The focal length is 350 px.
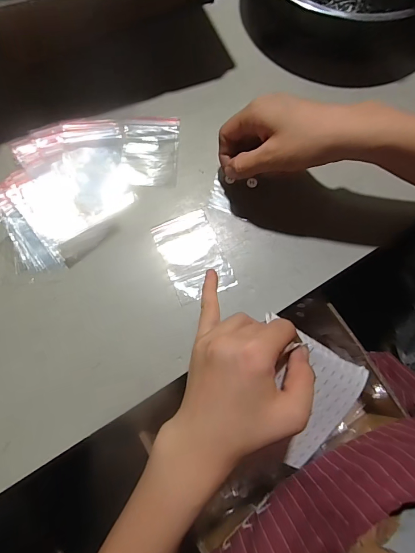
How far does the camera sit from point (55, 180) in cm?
35.2

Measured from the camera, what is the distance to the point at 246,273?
0.348m

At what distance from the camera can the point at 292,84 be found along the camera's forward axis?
40.4 cm

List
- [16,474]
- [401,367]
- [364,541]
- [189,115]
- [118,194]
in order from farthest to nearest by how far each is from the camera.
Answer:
[401,367] > [189,115] > [118,194] > [16,474] > [364,541]

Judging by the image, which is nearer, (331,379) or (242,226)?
(331,379)

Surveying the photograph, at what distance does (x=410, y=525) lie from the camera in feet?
0.791

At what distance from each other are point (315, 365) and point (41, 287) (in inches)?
10.59

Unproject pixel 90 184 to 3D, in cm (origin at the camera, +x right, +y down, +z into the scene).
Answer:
(-12.3, -9.7, 35.9)

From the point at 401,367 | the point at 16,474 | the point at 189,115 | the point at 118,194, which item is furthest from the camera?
the point at 401,367

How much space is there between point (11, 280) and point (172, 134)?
0.758ft

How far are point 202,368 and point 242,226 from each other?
16.2cm

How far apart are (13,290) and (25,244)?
0.047 metres

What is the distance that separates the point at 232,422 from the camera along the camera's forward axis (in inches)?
9.80

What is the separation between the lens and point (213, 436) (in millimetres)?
253

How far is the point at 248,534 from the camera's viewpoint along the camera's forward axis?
30.4cm

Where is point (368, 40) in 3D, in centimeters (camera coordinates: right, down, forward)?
(19.6, -29.0, 42.0)

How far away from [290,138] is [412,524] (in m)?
0.288

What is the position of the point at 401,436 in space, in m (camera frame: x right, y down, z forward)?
(0.162, 0.133, 0.305)

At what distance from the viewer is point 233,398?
24.9 centimetres

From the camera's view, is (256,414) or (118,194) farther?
(118,194)

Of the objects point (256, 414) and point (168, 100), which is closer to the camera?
point (256, 414)

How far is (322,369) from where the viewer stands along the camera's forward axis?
322mm

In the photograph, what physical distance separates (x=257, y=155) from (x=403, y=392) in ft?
1.122
